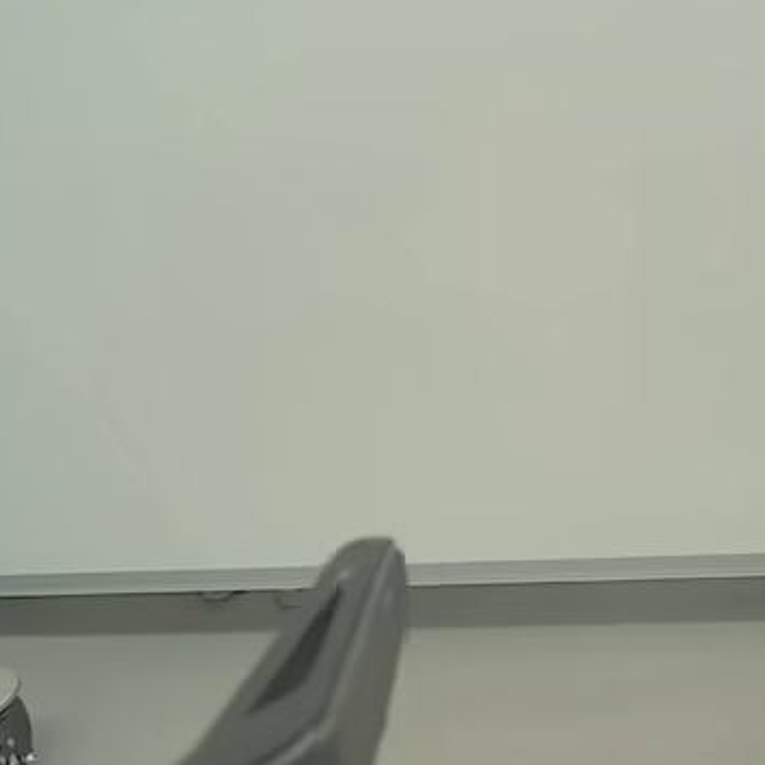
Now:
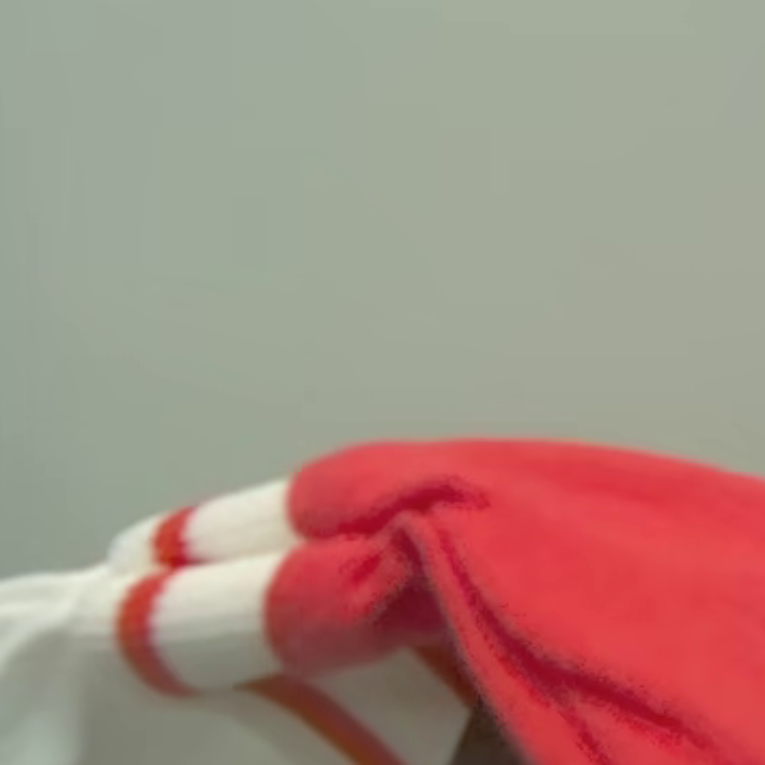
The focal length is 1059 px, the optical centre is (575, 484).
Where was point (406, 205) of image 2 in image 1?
out of view
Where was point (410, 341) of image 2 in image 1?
[146, 119]
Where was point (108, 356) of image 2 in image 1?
out of view
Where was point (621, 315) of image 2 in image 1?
[370, 47]
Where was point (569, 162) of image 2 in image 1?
out of view
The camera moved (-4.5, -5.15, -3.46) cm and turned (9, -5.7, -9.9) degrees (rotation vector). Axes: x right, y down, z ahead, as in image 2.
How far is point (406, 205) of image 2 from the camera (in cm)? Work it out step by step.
Match in image 1: out of view, so can't triangulate
Depth: about 63.6 cm
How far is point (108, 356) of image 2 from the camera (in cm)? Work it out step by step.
Match in image 1: out of view, so can't triangulate
Depth: about 74.0 cm
